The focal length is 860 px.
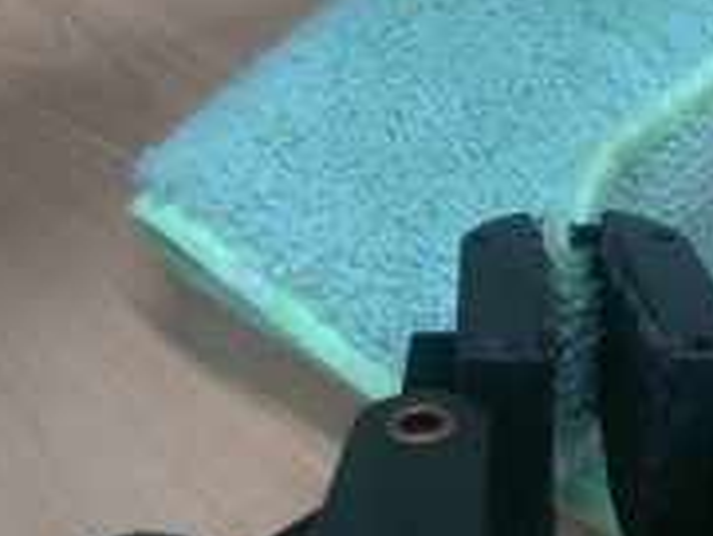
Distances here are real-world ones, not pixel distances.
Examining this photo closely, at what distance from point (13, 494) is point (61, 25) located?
0.13m

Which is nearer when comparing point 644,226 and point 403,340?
point 644,226

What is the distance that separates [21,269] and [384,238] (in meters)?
0.08

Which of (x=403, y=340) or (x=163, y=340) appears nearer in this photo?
(x=403, y=340)

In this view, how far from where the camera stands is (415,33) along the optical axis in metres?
0.17

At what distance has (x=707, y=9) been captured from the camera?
157 mm

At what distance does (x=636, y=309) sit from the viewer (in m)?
0.08

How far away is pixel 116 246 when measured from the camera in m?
0.18

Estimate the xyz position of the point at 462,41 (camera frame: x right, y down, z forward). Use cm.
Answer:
(2.2, -4.5, 16.9)

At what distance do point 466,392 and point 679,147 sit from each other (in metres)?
0.06

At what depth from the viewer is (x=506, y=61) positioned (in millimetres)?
165

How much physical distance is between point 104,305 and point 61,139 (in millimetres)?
54

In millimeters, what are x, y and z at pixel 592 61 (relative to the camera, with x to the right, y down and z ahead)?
(46, -40, 159)

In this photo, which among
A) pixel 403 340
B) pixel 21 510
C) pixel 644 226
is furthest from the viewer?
pixel 21 510

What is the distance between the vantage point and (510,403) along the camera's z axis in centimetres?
7.4

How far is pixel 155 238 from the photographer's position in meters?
0.15

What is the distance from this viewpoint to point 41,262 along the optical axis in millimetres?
183
